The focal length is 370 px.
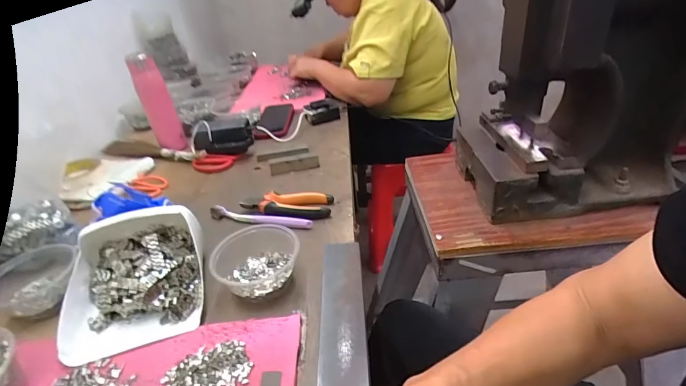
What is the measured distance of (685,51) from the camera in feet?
1.595

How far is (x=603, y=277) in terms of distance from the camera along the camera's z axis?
13.05 inches

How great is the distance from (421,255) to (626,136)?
1.604 feet

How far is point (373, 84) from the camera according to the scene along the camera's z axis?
973 mm

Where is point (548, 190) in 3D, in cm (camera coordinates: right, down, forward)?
(30.3, -0.3, 54.5)

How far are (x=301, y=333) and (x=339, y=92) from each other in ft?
2.525

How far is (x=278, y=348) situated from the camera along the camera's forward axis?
38.3 centimetres

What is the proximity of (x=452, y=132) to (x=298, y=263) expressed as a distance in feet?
2.894

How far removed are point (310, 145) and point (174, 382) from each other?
0.566m

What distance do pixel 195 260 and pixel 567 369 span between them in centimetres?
41.5

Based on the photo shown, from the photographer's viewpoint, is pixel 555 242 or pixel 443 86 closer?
pixel 555 242

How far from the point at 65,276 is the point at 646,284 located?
0.628 metres

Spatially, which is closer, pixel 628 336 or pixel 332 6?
pixel 628 336

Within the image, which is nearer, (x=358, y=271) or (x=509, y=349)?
(x=509, y=349)

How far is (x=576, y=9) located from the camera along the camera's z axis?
44.5 cm

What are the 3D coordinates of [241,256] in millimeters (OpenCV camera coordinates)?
(-138, 86, 504)

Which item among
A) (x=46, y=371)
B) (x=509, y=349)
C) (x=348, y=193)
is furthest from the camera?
(x=348, y=193)

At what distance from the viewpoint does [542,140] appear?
57.1 cm

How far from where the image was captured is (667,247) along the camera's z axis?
0.265 metres

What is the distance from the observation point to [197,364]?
36.7cm

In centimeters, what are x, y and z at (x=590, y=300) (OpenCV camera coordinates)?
(22.2, 9.7, 33.2)

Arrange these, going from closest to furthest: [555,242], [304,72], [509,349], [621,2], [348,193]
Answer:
[509,349] < [621,2] < [555,242] < [348,193] < [304,72]

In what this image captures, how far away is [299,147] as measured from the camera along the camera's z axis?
807 millimetres
